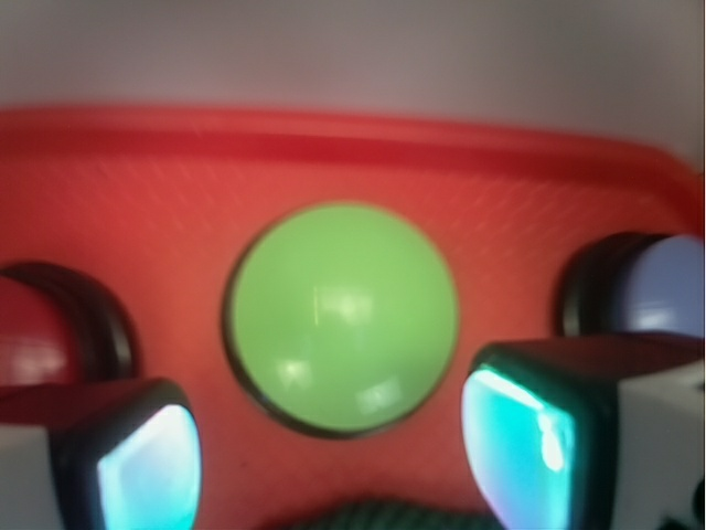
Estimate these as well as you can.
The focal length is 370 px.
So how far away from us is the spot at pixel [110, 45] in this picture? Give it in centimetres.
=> Approximately 13.0 cm
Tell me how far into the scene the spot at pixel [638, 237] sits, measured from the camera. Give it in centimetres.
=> Approximately 14.1 cm
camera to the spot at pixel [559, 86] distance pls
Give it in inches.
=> Approximately 5.5 in
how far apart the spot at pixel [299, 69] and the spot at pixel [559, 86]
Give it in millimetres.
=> Approximately 104 mm
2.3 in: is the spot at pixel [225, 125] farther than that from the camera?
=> Yes
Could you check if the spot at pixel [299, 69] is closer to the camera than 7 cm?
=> No
